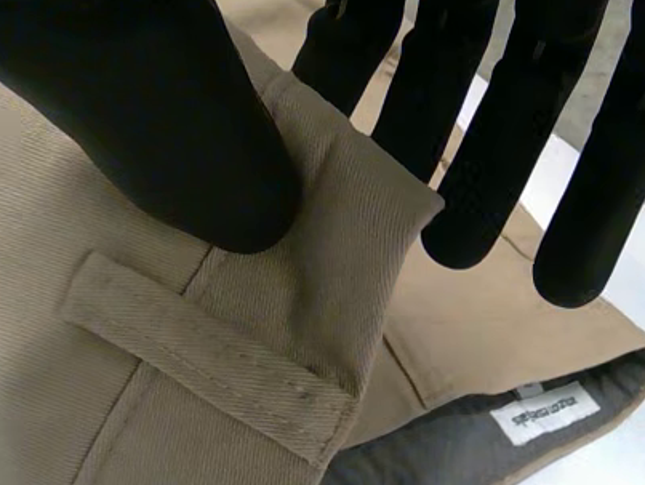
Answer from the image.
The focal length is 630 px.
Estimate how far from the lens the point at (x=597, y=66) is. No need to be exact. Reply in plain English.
From where the picture was taken, the point at (x=597, y=66) is about 23 in away.
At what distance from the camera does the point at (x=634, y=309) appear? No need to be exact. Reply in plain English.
As far as I can tell, the point at (x=634, y=309) is 15 in from the camera.
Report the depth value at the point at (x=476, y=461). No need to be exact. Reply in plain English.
In this image, the depth of the point at (x=476, y=461) is roughly 9 in.
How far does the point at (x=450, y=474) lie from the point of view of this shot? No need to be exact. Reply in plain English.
The z-distance from the camera to the point at (x=450, y=474) is 8 in.
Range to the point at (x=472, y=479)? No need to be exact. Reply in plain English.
The point at (x=472, y=479) is at a depth of 8 in.
